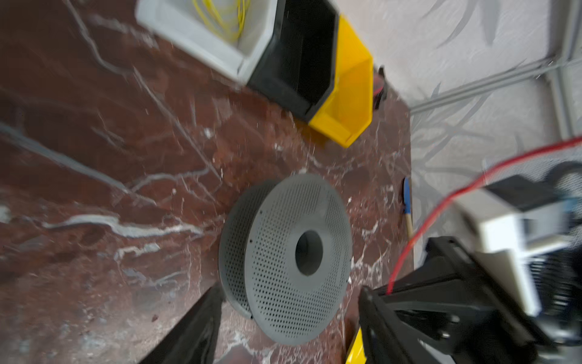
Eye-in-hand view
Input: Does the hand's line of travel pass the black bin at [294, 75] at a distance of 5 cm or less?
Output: No
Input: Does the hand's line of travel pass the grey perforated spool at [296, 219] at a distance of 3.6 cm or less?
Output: No
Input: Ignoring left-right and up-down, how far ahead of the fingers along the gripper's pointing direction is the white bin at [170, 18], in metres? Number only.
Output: 0.191
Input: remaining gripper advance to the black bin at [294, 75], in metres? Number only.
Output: 0.352
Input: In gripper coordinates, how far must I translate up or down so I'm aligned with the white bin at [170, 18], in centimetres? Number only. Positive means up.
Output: 13.3
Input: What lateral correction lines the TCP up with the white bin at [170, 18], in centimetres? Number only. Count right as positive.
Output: -11.6
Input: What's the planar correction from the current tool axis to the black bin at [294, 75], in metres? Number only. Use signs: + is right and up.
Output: [0.013, 0.083]
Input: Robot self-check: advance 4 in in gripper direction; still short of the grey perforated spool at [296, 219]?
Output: Yes
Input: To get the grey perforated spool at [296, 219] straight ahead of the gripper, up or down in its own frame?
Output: down
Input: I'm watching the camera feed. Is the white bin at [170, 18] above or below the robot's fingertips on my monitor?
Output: Above
